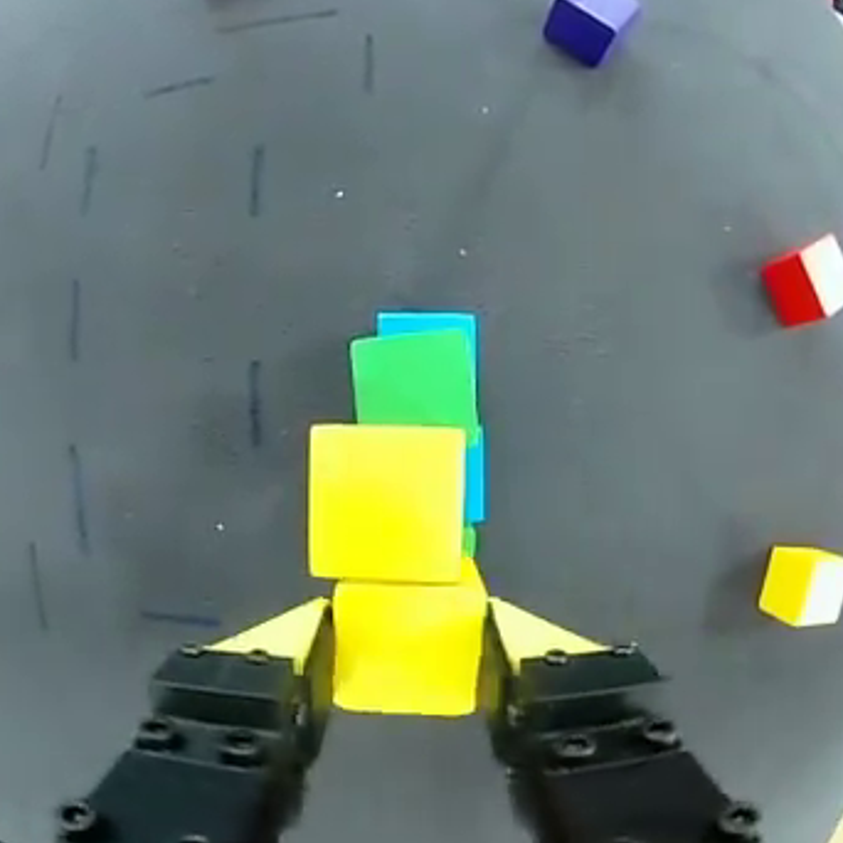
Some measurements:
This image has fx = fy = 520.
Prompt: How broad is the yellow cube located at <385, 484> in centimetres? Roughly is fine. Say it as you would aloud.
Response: three centimetres

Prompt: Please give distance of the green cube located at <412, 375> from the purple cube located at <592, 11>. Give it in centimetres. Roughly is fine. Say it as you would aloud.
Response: eighteen centimetres

